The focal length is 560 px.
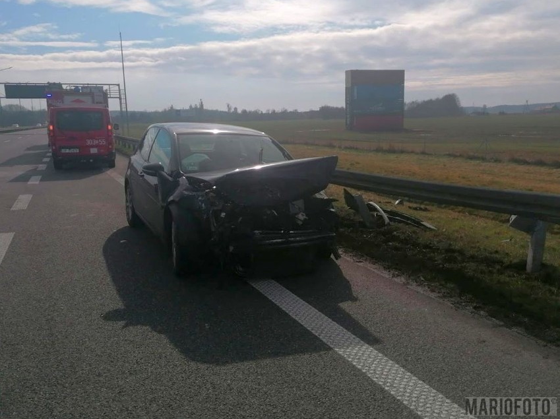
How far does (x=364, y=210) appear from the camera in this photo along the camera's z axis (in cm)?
820

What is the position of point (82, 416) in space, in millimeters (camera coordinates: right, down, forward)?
(-1150, 1200, 3277)

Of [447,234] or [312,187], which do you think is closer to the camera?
[312,187]

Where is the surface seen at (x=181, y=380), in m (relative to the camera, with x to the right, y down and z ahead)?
(-0.65, 1.13, 3.73)

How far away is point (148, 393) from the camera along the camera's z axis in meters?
3.54

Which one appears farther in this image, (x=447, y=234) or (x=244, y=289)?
(x=447, y=234)

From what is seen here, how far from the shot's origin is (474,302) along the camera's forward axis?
5.28 meters

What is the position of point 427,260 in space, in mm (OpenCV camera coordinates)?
(1703, 585, 6495)

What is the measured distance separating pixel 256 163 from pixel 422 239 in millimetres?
2367

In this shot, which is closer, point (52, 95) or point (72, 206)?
point (72, 206)

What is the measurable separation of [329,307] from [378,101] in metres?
77.7

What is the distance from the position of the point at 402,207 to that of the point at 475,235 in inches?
106

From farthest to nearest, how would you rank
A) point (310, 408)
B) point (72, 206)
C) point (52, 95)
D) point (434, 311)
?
point (52, 95)
point (72, 206)
point (434, 311)
point (310, 408)

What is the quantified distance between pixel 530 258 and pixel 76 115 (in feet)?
57.0

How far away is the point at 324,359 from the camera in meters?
4.03

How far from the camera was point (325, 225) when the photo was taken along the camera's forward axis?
5.93 m

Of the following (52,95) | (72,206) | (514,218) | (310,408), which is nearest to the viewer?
(310,408)

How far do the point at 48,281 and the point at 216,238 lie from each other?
1979 millimetres

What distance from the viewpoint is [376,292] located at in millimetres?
5601

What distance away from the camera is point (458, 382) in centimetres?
368

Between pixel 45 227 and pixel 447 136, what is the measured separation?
5286 centimetres

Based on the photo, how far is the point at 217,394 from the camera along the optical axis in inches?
139

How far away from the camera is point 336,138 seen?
55.5 m
